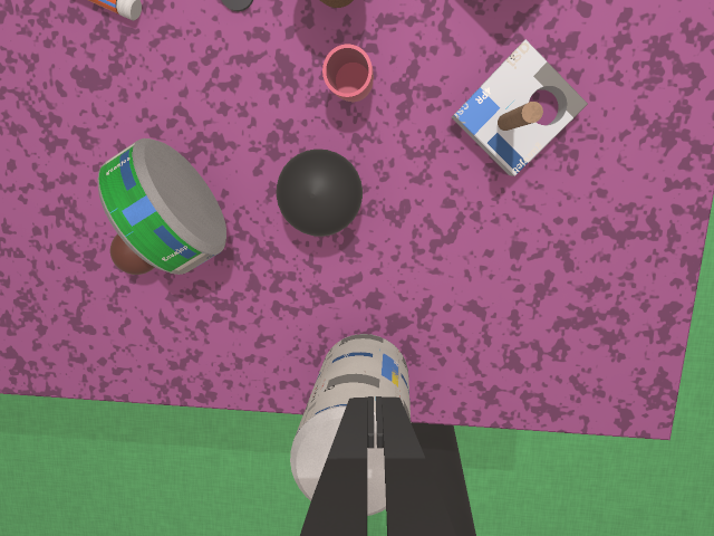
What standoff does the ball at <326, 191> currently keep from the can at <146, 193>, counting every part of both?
4 cm
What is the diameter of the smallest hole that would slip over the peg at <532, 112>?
1 cm
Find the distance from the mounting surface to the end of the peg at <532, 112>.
7 cm
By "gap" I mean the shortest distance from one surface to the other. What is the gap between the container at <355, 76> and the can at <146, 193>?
11 cm
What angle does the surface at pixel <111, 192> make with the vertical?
66°
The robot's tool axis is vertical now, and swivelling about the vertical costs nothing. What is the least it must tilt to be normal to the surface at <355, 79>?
0°
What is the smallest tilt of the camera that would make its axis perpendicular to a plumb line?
77°
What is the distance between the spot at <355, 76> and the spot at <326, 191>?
9 cm
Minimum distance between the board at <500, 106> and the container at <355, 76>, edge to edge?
6 cm
